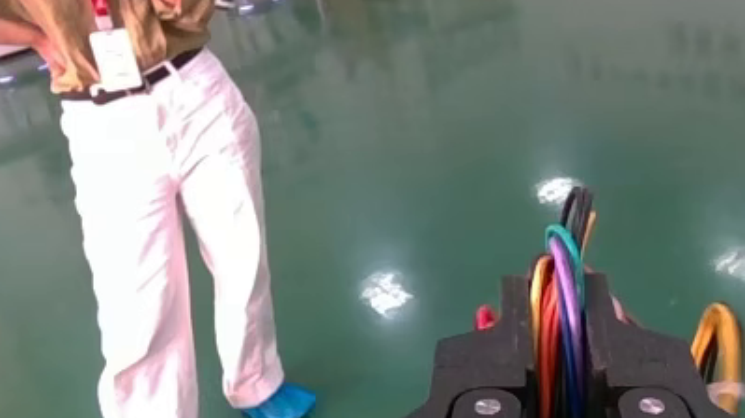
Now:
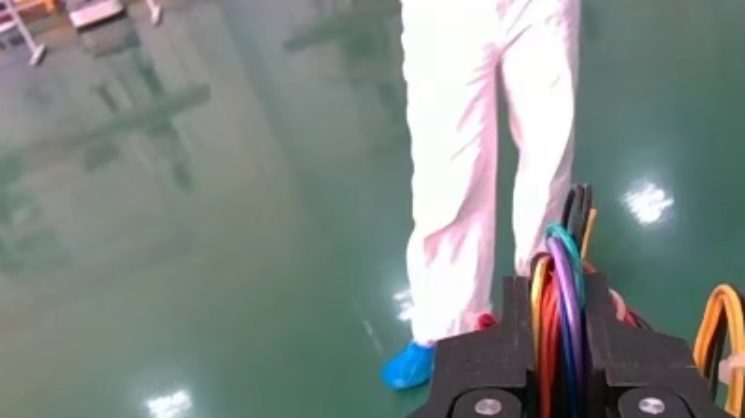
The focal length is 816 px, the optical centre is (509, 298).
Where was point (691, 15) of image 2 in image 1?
[400, 121]
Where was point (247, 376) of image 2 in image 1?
out of view
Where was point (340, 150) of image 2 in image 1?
[38, 277]
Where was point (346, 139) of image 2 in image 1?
[45, 264]
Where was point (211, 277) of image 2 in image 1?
out of view
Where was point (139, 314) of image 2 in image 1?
out of view
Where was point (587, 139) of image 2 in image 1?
[303, 248]
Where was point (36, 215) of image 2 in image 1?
out of view
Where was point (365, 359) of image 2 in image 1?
out of view
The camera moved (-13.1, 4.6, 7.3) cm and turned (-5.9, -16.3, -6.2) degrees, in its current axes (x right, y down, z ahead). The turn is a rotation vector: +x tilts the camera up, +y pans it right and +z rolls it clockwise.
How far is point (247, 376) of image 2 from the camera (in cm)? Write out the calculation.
Same point in image 1: out of view, so can't triangulate
Depth: about 230.1 cm
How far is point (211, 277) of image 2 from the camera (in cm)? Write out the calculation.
Same point in image 1: out of view, so can't triangulate
Depth: about 276.6 cm
